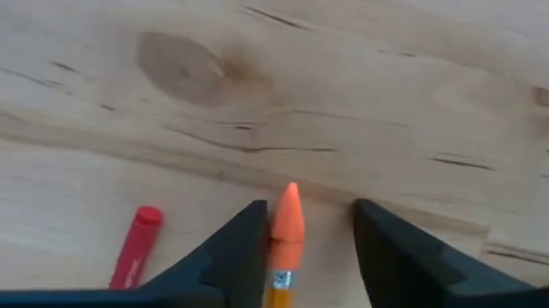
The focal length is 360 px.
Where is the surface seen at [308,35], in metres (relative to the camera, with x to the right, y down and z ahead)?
(0.009, -0.032, 0.095)

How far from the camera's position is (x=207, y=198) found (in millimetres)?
106

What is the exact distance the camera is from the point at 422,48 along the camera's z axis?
0.095 meters

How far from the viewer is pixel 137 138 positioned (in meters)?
0.103

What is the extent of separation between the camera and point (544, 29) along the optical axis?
9.4 cm

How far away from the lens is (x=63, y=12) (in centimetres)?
9.5

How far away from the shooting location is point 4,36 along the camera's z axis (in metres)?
0.097

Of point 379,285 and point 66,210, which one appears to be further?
point 66,210

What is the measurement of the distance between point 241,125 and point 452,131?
6.0cm

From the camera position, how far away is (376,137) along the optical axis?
0.332 feet

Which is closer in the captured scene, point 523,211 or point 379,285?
point 379,285

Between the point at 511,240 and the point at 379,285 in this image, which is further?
the point at 511,240

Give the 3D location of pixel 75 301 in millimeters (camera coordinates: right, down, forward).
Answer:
(-20, 15, 36)

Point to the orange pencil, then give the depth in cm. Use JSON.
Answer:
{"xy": [283, 263], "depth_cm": 10.6}

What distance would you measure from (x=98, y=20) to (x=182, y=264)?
70 millimetres

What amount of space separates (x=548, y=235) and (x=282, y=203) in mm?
83

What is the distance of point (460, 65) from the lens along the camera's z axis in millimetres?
96

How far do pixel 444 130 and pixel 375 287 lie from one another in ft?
0.157
